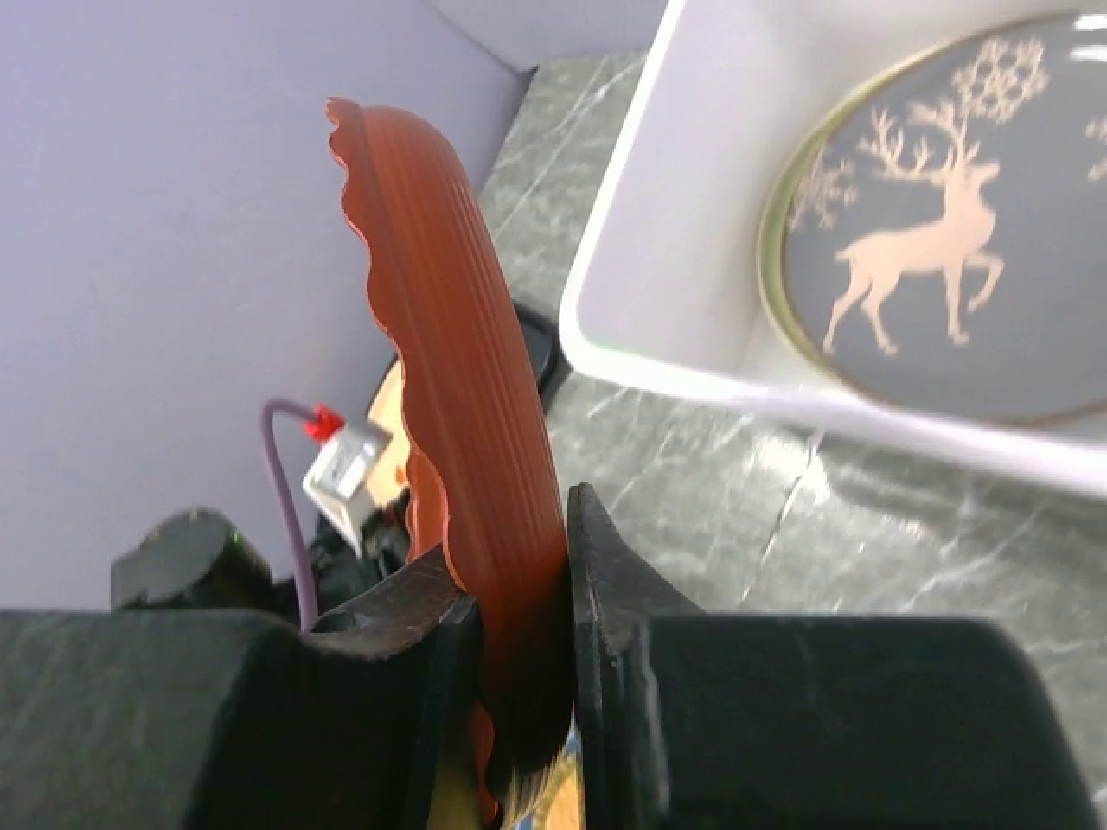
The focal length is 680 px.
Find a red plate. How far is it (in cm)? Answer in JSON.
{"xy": [460, 400], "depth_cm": 10.1}
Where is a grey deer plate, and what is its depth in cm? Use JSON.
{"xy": [952, 242], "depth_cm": 35.0}
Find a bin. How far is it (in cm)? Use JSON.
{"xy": [666, 227], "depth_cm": 39.0}
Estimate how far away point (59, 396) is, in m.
0.623
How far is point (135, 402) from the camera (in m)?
0.663
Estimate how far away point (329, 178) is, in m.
0.715
